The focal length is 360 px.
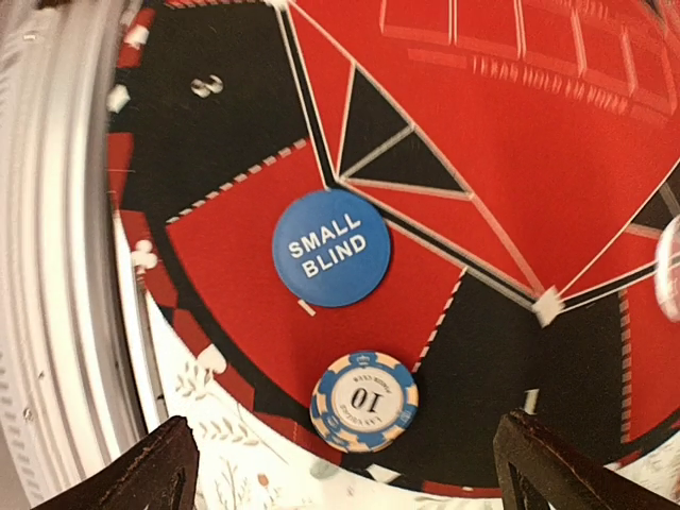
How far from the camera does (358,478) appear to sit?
147 millimetres

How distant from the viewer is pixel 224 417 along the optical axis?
15.4 centimetres

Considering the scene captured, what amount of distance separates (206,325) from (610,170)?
0.684 feet

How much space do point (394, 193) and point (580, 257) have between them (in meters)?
0.09

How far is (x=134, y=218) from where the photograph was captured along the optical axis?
0.16 meters

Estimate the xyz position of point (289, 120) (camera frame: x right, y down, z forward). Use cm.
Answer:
(-2.3, -5.9, 15.5)

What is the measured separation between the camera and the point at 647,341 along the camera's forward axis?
0.14 metres

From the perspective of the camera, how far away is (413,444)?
0.476 feet

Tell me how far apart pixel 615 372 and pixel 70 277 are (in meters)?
0.29

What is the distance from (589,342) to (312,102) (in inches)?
6.76

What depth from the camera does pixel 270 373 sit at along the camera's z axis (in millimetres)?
150

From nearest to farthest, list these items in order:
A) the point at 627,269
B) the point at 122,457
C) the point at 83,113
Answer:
the point at 122,457 < the point at 627,269 < the point at 83,113

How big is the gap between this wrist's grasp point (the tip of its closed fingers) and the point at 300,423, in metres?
0.06

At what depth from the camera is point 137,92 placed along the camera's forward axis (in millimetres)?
162

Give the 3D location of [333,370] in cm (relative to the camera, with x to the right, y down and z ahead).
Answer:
(-0.3, 4.6, 13.6)

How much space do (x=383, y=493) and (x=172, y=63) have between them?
0.24m

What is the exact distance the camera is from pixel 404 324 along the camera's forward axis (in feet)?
0.48

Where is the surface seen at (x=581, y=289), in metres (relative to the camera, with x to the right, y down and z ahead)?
(0.112, 0.017, 0.142)

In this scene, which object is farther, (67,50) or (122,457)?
(67,50)

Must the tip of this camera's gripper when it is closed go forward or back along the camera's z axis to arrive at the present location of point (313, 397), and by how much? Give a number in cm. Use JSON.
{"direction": "forward", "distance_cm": 4.5}

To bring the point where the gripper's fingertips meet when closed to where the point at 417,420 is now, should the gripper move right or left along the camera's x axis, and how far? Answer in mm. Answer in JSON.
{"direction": "right", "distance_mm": 32}

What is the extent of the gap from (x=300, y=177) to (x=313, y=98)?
38mm

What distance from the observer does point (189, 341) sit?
153 mm

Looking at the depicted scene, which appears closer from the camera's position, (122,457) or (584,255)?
(122,457)

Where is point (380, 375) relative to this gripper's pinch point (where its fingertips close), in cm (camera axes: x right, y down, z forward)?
(1.4, -0.5, 4.2)

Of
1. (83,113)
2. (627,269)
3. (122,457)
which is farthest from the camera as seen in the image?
(83,113)

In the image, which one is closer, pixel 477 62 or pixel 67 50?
pixel 477 62
